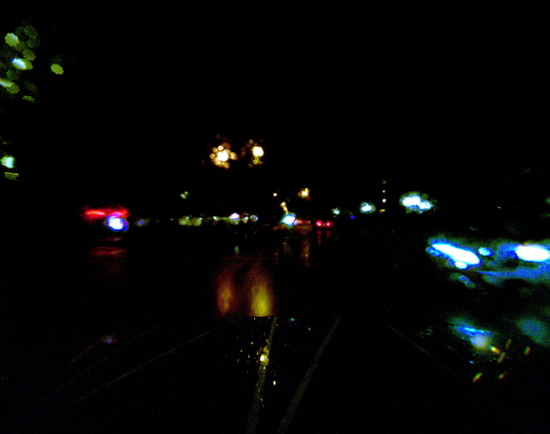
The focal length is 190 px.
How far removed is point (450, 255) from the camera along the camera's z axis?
3939 millimetres

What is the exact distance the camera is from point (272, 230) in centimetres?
3272

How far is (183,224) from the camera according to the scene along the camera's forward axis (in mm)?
48818

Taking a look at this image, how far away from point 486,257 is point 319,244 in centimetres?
965

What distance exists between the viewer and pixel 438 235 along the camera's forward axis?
451 centimetres

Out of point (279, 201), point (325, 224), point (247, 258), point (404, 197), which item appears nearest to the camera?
point (247, 258)

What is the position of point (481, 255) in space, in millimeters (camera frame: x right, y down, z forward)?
(4072, 713, 3831)

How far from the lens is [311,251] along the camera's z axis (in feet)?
33.8

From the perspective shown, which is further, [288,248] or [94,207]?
[94,207]

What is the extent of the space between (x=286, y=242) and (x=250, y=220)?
4205cm

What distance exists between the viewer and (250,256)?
9161mm

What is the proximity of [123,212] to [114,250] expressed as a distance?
102 feet

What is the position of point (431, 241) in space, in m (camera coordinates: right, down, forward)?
(3.58, 0.51, 4.47)

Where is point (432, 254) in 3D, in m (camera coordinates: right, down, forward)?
(3.41, 0.77, 4.21)

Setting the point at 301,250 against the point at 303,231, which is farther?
the point at 303,231

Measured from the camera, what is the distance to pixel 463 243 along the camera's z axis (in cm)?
418

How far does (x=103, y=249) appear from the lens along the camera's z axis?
13.5m

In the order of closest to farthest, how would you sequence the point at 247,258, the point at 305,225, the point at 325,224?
the point at 247,258, the point at 325,224, the point at 305,225

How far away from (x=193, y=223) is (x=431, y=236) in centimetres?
5500

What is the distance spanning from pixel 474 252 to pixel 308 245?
933cm

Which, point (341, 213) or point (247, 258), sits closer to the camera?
point (247, 258)

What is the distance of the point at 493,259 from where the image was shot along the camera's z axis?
385cm

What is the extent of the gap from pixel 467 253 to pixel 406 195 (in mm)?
62004
